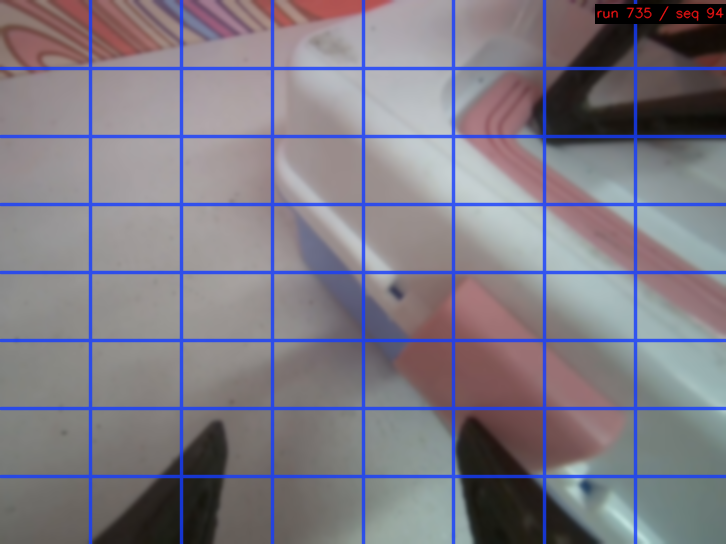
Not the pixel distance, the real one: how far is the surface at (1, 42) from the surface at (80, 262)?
27.0 cm

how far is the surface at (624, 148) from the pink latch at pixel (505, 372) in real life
8.4 cm

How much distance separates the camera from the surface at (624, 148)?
10.7 cm

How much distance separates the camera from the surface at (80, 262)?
19.0 cm

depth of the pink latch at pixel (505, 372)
8.2 cm

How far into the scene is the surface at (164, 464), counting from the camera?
14.9 cm

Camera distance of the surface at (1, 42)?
26.7 cm

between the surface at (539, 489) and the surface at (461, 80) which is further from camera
the surface at (461, 80)

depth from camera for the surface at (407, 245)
10.7 cm

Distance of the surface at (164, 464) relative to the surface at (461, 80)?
21.1 cm

